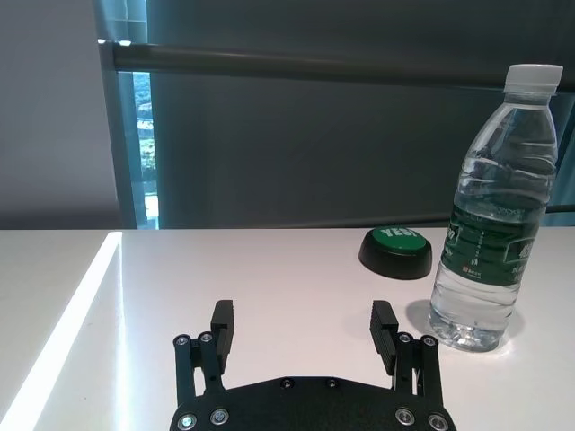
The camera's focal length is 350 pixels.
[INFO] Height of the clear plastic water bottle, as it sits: 22.1 centimetres
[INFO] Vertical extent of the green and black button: 4.2 centimetres
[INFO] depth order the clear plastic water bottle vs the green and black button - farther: the green and black button
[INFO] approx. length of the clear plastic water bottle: 22.5 centimetres
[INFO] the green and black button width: 8.1 centimetres
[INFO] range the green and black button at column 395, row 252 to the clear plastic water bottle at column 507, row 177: 16.9 centimetres
